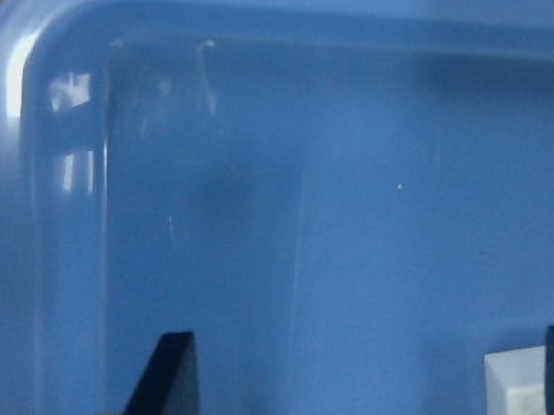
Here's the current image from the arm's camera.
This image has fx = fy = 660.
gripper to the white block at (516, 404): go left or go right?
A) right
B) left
A
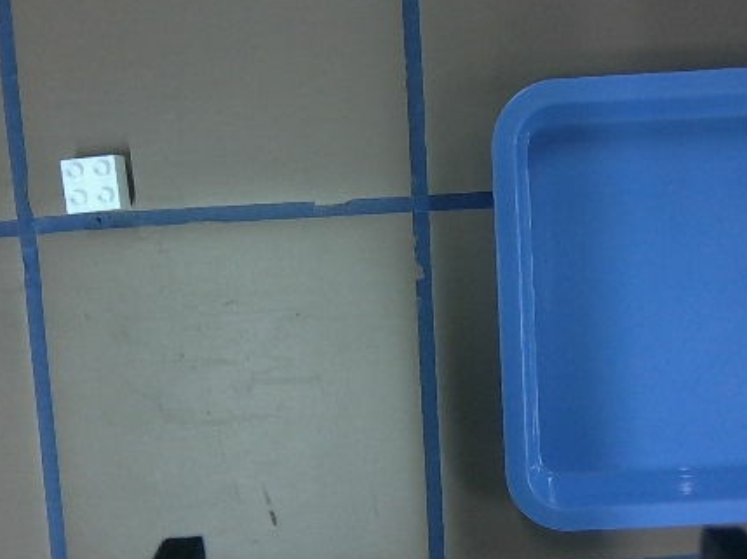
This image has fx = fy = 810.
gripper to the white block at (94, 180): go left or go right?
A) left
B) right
A
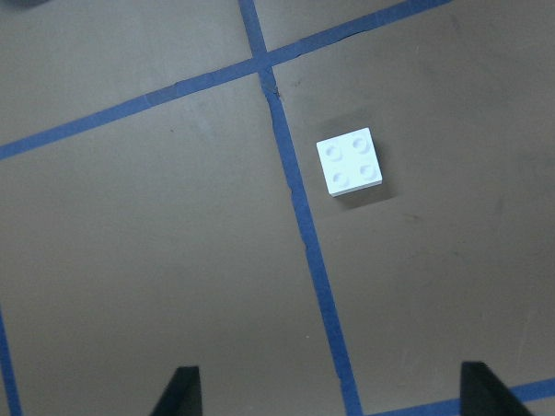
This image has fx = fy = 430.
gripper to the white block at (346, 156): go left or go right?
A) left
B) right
B
